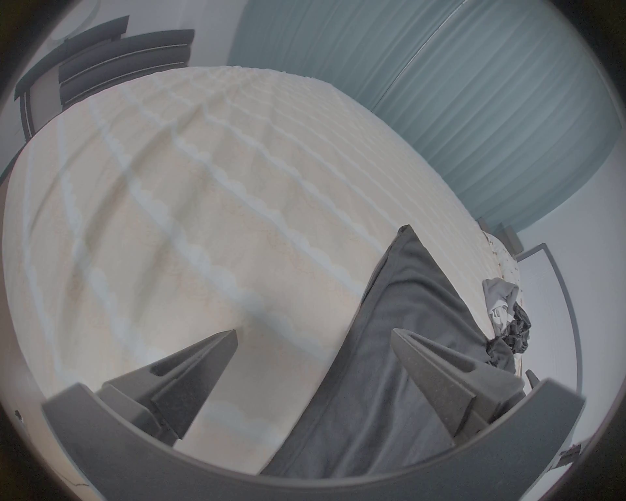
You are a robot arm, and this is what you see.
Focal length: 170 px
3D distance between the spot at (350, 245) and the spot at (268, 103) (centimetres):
35
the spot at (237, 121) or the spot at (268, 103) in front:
spot at (237, 121)
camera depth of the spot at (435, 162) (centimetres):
107
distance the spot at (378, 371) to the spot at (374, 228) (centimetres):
18
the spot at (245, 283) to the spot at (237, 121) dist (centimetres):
25
